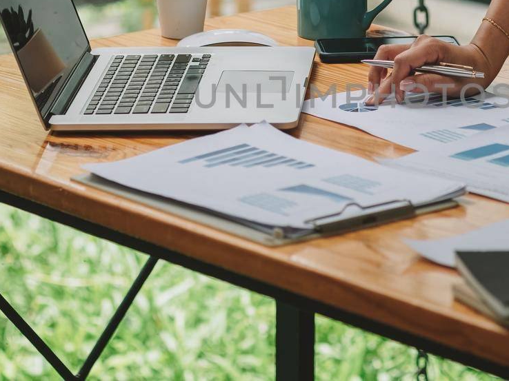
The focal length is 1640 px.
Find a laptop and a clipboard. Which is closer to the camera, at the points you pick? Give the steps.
Laptop: at (108, 73), depth ≈ 164.4 cm
Clipboard: at (267, 232), depth ≈ 122.9 cm
Comparison: 122.9 < 164.4
Closer: clipboard
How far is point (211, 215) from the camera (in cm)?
126.8
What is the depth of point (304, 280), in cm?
118.4
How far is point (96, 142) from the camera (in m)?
1.460
